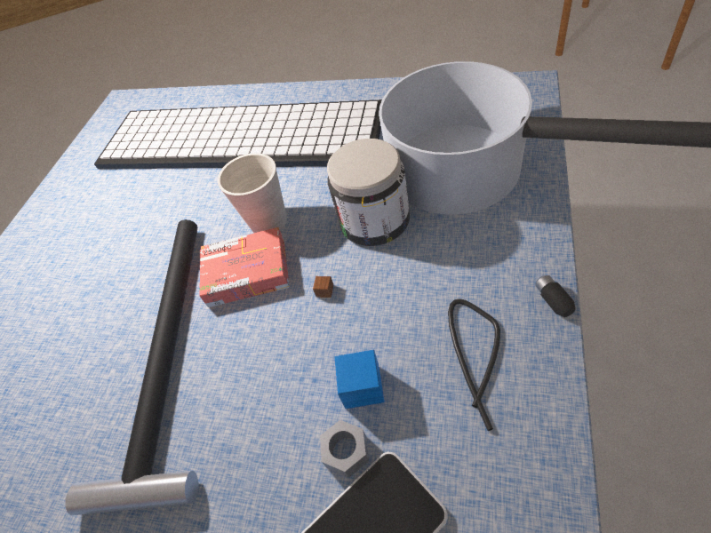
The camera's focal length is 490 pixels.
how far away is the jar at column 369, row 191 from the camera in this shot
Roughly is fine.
20 inches

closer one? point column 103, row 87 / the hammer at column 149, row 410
The hammer at column 149, row 410

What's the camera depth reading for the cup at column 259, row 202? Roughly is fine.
22 inches

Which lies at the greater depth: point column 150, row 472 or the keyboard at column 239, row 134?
The keyboard at column 239, row 134

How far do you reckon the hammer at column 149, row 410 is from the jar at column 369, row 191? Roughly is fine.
12 inches

